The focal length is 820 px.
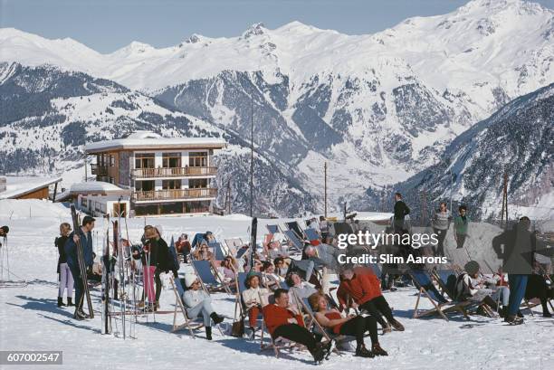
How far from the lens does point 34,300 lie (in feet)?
53.6

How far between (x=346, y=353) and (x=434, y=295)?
11.9 feet

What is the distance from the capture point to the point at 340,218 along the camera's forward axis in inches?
1889

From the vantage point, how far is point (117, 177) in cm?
6322

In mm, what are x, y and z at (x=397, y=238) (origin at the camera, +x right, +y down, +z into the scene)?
(2807, 1240, 18953)

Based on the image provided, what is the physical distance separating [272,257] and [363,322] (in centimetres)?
1087

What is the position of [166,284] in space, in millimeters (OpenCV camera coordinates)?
(-2680, 2406, 19719)

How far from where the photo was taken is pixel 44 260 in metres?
25.7

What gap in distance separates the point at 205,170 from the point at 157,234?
162 feet

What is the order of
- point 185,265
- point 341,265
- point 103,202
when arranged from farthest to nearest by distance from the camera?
1. point 103,202
2. point 185,265
3. point 341,265

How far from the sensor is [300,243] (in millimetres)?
27297

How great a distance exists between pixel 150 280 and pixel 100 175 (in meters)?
54.3

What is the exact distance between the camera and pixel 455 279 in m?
14.7

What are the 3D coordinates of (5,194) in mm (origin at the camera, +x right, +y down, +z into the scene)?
(-19800, 727, 59594)

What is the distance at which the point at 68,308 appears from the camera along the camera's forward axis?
1541 centimetres

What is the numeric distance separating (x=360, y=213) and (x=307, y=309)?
36.6 meters

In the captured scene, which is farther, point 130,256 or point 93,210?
point 93,210

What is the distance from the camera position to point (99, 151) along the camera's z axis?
6650cm

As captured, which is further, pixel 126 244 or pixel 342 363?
pixel 126 244

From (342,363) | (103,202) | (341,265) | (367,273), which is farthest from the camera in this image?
(103,202)

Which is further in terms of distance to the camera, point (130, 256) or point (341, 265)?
point (341, 265)

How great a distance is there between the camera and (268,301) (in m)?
13.9

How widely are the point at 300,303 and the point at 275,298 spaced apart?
1.47 ft
